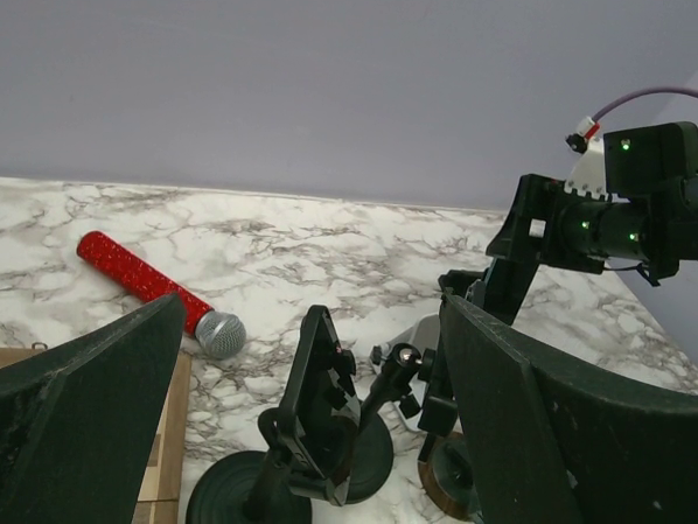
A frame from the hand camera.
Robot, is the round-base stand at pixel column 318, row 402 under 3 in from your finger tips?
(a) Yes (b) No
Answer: (b) No
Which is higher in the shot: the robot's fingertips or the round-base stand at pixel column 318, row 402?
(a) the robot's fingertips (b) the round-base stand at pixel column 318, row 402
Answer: (a) the robot's fingertips
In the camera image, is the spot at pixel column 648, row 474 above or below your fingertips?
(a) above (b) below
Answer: (b) below
